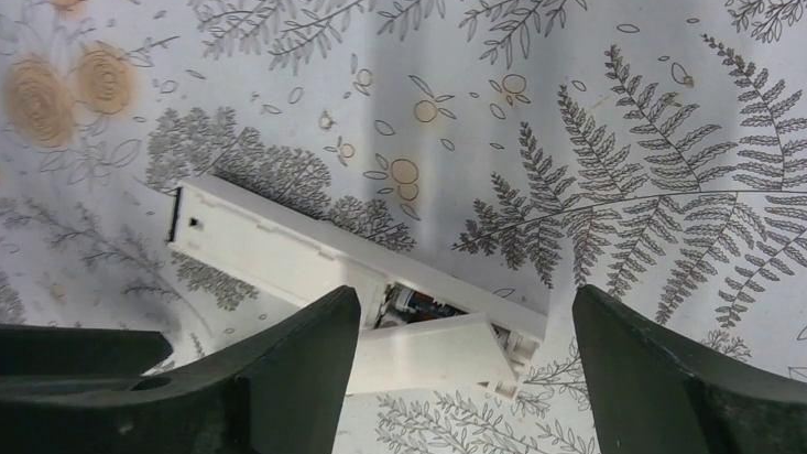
Along the approach axis only, how far from the fingertips to the remote control near 272,249?
[1] 2.8 cm
[2] 1.8 cm
Answer: [1]
How far do I need to slide sideways to line up with the remote control near 272,249?
[1] 7.2 cm to the right
[2] 7.2 cm to the left
Answer: [2]
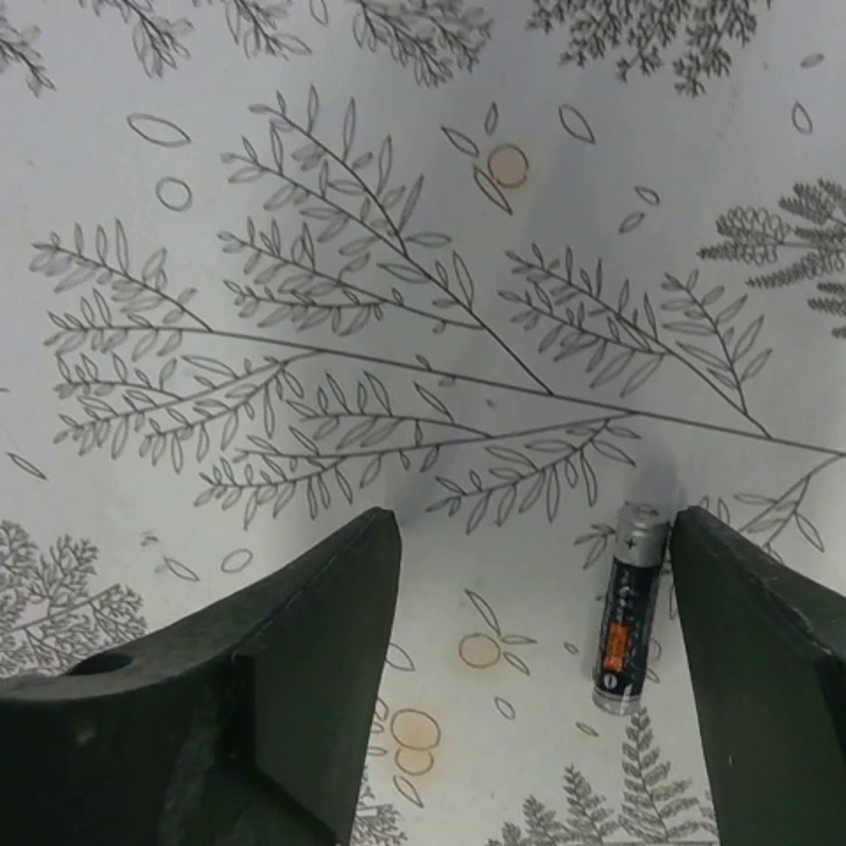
How far do I need to slide sideways to line up with the battery near 630,608?
Answer: 2.0 cm to the right.
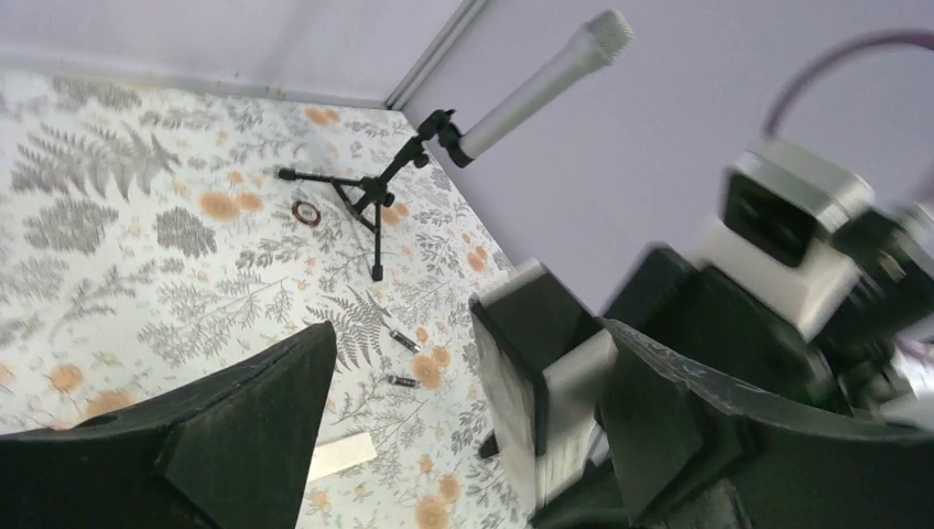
How far do I need to slide sideways to line up with the flat white strip near 341,453?
[1] 12.3 cm to the left
[2] 12.3 cm to the right
Answer: [1]
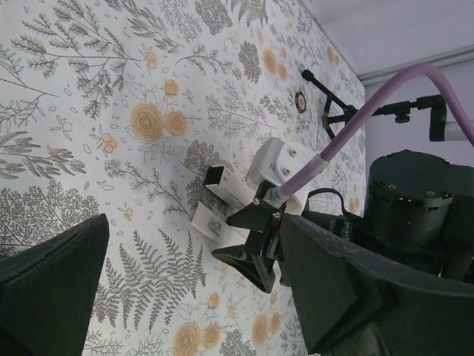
How far do I need to slide sideways to line up with the cover near 208,219?
Answer: 1.2 cm to the right.
